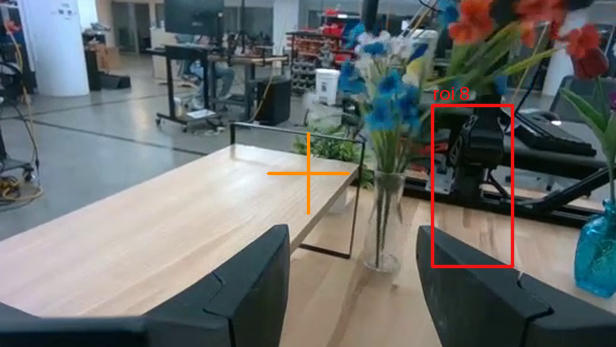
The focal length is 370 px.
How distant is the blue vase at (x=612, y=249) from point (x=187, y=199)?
541 mm
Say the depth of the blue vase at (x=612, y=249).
479 mm
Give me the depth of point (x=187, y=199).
368 mm
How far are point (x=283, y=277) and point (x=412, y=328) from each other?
377 mm
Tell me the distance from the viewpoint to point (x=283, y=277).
93 mm
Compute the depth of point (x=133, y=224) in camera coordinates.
319 mm
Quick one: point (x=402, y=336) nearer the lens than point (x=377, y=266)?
Yes
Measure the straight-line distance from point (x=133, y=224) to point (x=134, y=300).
99 mm
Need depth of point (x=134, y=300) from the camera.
235 mm
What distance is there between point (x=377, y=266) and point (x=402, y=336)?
126 mm
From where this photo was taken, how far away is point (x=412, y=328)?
417 mm
